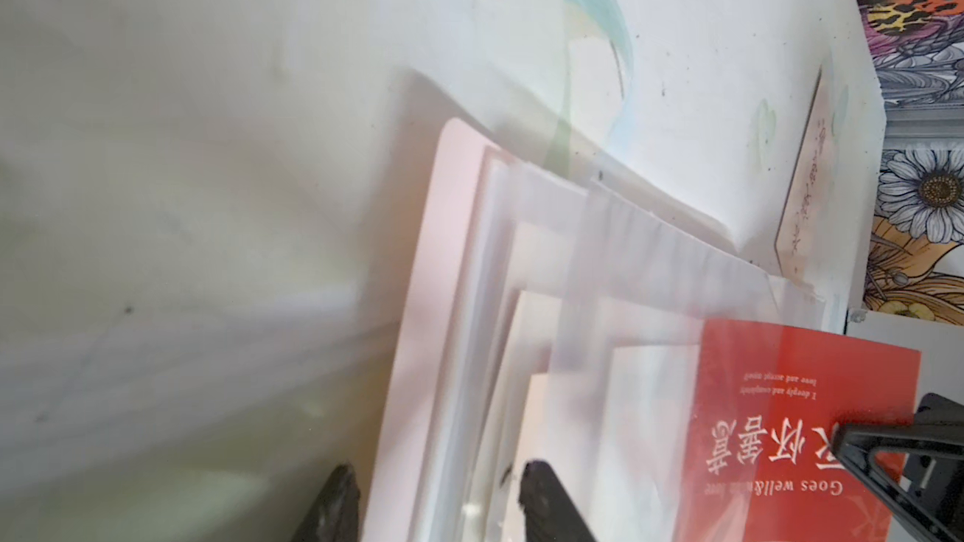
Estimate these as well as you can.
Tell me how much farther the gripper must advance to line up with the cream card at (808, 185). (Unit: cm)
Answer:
26.6 centimetres
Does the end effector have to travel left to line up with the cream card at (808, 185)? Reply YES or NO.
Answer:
NO
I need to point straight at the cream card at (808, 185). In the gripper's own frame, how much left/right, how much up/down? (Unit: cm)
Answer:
right: 26.1 centimetres, then down: 5.6 centimetres
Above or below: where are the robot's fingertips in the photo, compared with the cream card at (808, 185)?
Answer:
below
